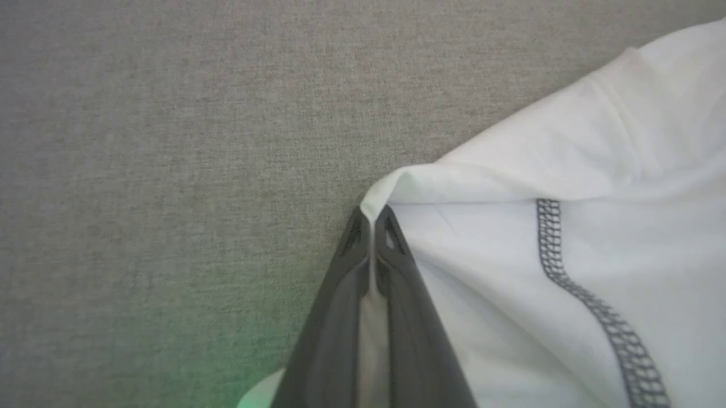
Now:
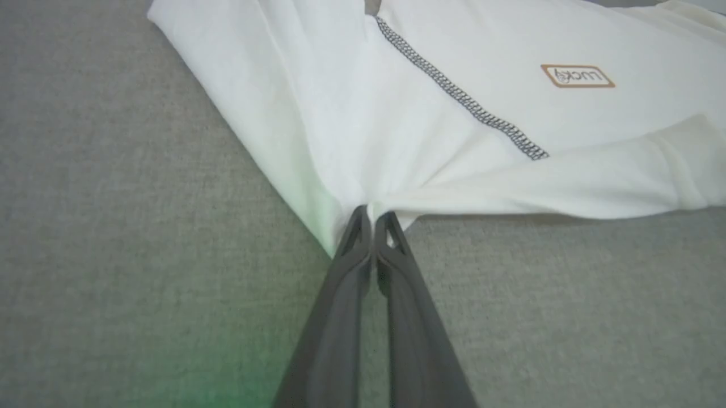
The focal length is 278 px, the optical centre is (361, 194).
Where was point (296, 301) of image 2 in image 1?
[251, 209]
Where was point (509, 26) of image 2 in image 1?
out of view
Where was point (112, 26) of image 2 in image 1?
out of view
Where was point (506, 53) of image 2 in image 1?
out of view
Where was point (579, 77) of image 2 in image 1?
out of view
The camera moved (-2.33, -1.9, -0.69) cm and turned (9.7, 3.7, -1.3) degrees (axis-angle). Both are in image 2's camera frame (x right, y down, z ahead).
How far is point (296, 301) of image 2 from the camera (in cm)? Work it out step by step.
Match in image 1: (251, 209)
Lens distortion: small
With the camera's turn undone = (251, 209) rotated by (-9.7, -3.7, 1.3) degrees = (226, 255)
Parallax in x = 226 - 296 = -70 px
Pixels from centre = 226 - 361 = -135 px
Depth = (focal length × move right - pixels from centre × move ahead) / parallax = (278 × (-2.33) - (-135) × (-0.69)) / (-70) = (-647.74 - 93.15) / (-70) = -740.89 / (-70) = 10.6 cm
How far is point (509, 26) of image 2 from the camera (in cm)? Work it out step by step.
Match in image 1: out of view, so can't triangulate
Estimated depth ≈ 20.0 cm
